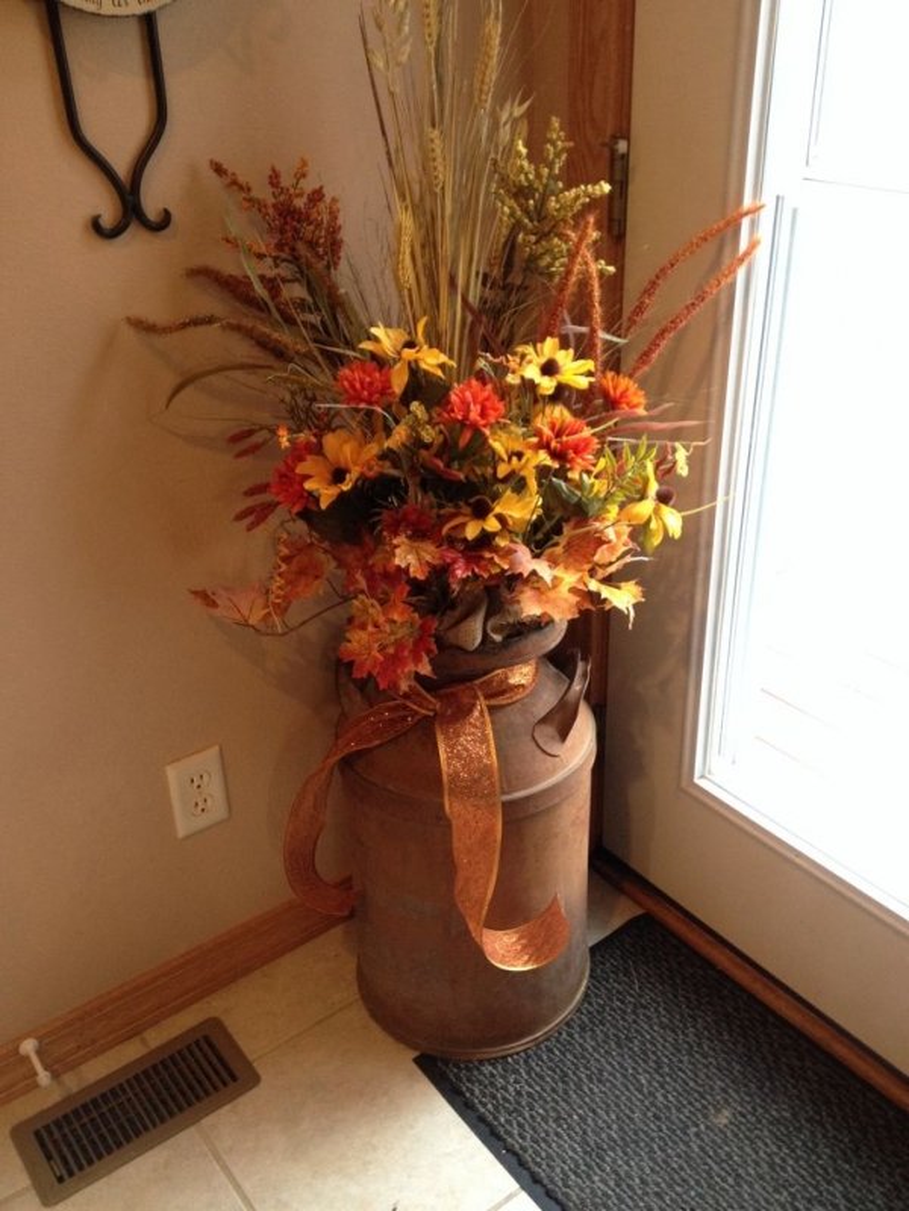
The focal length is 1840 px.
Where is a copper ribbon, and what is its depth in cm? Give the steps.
Pixel: (458, 803)
Edges: (391, 700), (506, 969)
Size in the image = sqrt((506 - 391)**2 + (969 - 700)**2) = 293 px
Actual size ~ 33.2 cm
Depth = focal length * actual size / size in the image = 1840 * 33.2 / 293 = 208.5 cm
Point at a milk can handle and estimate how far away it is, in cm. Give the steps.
Pixel: (564, 707)
Edges: (546, 751), (585, 656)
Size in the image = sqrt((585 - 546)**2 + (751 - 656)**2) = 103 px
Actual size ~ 12.0 cm
Depth = focal length * actual size / size in the image = 1840 * 12.0 / 103 = 214.4 cm
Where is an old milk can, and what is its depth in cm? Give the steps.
Pixel: (420, 865)
Edges: (444, 1055), (511, 641)
Size in the image = sqrt((511 - 444)**2 + (1055 - 641)**2) = 419 px
Actual size ~ 49.6 cm
Depth = focal length * actual size / size in the image = 1840 * 49.6 / 419 = 217.8 cm
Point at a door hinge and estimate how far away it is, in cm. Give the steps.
Pixel: (618, 185)
Edges: (617, 238), (618, 135)
Size in the image = sqrt((618 - 617)**2 + (238 - 135)**2) = 103 px
Actual size ~ 11.9 cm
Depth = focal length * actual size / size in the image = 1840 * 11.9 / 103 = 212.6 cm
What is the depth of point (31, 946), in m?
2.23
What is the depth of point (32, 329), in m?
1.97
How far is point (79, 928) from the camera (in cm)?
226.6
